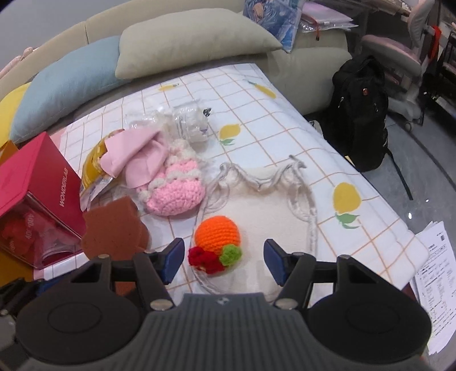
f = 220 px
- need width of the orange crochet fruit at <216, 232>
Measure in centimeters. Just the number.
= 4.0
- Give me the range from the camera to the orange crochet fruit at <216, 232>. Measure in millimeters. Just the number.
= 184
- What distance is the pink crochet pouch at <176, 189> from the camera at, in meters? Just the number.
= 0.223
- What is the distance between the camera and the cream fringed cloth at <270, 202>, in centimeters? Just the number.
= 23.3
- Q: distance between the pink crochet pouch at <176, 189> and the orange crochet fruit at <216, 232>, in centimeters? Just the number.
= 6.9
